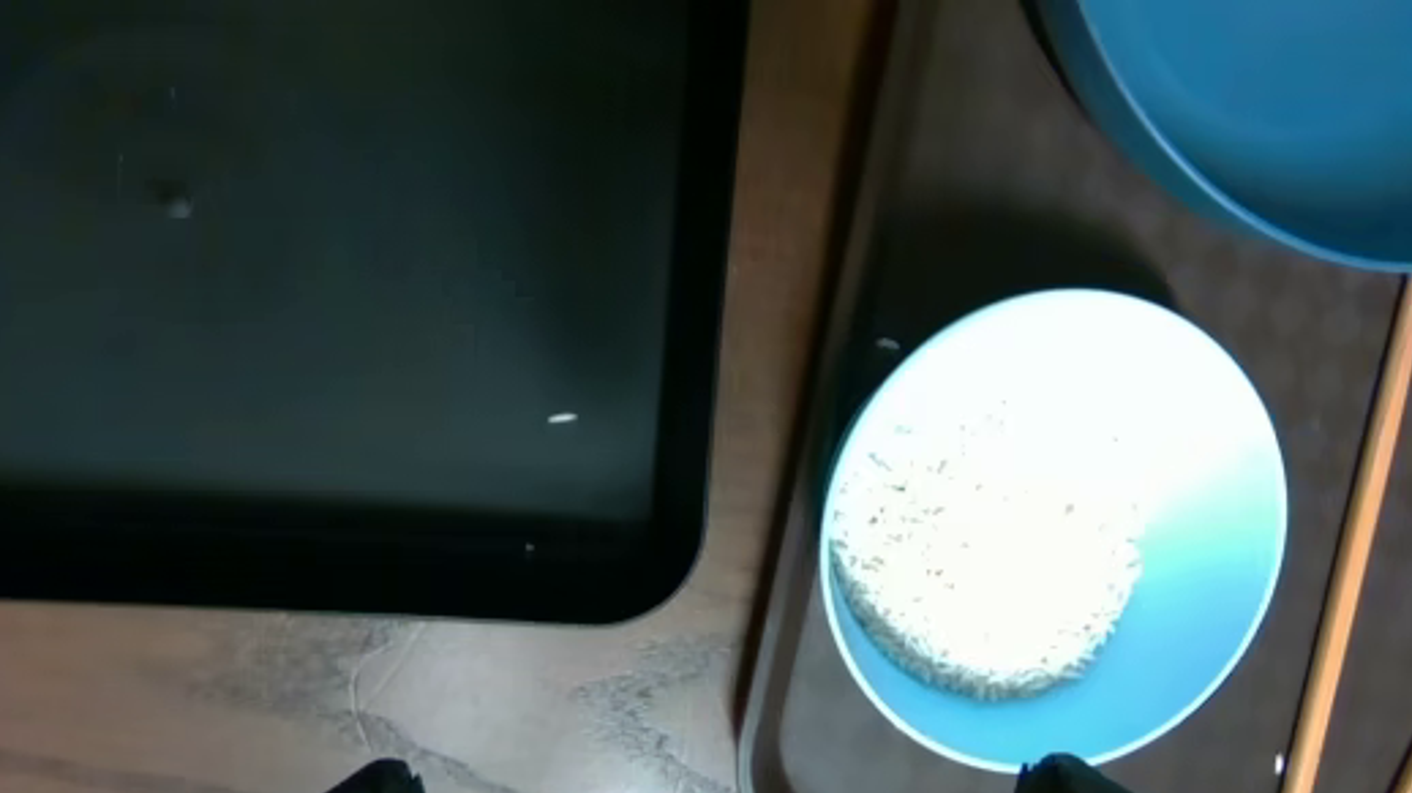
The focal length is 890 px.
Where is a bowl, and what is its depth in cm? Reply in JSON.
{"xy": [1105, 355], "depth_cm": 22.5}
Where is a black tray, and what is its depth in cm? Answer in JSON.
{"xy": [1009, 208], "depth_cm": 24.6}
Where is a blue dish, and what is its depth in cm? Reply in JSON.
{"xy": [1358, 126], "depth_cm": 25.4}
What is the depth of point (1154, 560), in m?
0.250
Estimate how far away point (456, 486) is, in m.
0.239
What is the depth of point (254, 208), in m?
0.221
